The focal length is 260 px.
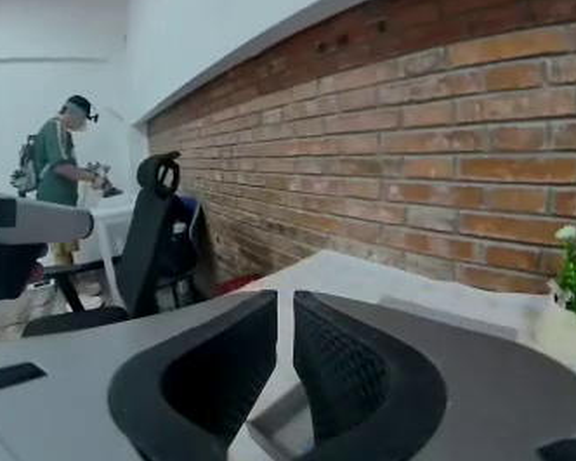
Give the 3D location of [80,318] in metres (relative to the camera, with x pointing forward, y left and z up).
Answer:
(0.951, 0.855, -0.414)

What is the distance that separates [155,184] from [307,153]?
530 mm

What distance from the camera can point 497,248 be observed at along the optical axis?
0.463 meters

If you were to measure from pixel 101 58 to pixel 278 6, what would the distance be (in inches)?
100.62

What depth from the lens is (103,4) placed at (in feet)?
5.534

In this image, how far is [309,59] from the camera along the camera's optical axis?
2.180ft

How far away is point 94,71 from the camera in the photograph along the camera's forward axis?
1902 millimetres

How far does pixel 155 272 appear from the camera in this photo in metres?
0.785

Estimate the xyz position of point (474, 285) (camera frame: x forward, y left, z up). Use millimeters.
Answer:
(518, -403, -137)

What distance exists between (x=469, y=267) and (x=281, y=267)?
66.4cm

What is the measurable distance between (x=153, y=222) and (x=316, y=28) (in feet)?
2.645

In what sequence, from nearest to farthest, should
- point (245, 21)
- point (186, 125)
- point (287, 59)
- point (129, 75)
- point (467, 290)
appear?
point (467, 290)
point (245, 21)
point (287, 59)
point (186, 125)
point (129, 75)

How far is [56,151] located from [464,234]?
2.125 metres

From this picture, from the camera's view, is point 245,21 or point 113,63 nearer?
point 245,21

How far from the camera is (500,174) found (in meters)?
0.417

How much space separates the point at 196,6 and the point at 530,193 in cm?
130.7

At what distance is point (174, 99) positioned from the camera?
53.61 inches

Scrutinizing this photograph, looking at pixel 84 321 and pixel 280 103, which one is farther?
pixel 84 321

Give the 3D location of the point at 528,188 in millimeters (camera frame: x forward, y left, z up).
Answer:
(386, -448, 53)

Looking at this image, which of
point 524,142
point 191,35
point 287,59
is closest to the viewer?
point 524,142

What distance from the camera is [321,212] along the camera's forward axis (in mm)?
804

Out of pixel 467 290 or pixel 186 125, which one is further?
pixel 186 125

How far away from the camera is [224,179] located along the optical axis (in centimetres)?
123.0
